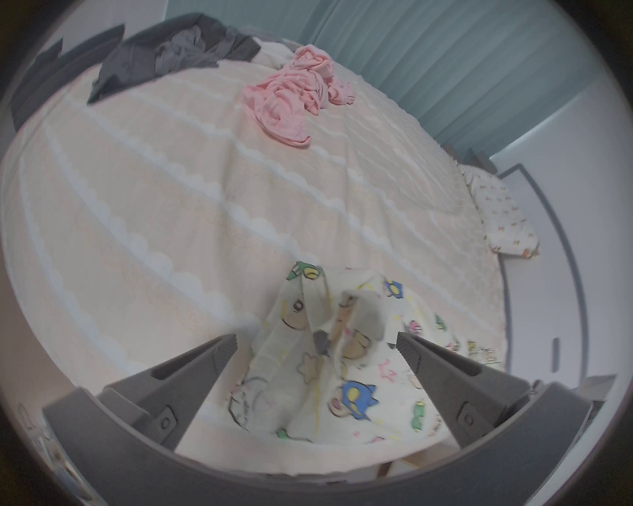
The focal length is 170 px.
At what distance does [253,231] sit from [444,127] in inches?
66.02

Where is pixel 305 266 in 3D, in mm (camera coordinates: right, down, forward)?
(-9, 12, 146)

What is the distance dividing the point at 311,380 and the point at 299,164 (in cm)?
22.4

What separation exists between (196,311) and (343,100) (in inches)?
19.54

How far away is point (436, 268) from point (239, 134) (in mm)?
371

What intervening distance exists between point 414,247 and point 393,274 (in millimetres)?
81

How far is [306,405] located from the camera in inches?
3.58

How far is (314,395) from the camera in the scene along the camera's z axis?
0.315ft

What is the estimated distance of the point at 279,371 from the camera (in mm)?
99

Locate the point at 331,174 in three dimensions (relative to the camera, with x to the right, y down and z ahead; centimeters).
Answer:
(2.2, -10.4, 21.4)

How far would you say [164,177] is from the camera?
0.121 m

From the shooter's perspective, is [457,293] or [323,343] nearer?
[323,343]

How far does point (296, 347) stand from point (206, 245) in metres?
0.105

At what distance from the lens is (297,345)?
0.114m

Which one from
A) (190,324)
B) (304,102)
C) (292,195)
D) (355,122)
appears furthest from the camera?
(355,122)

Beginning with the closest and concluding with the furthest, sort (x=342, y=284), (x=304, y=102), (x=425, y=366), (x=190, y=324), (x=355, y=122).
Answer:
(x=425, y=366)
(x=190, y=324)
(x=342, y=284)
(x=304, y=102)
(x=355, y=122)

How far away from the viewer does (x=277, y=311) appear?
5.19 inches

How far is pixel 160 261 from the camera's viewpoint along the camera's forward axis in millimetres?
102

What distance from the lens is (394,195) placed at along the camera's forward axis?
0.267m

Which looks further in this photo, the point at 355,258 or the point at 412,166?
the point at 412,166

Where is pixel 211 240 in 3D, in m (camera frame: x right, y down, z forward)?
(-0.084, -0.010, 0.126)

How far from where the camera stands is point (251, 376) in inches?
3.61

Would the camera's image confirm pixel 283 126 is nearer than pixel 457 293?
Yes
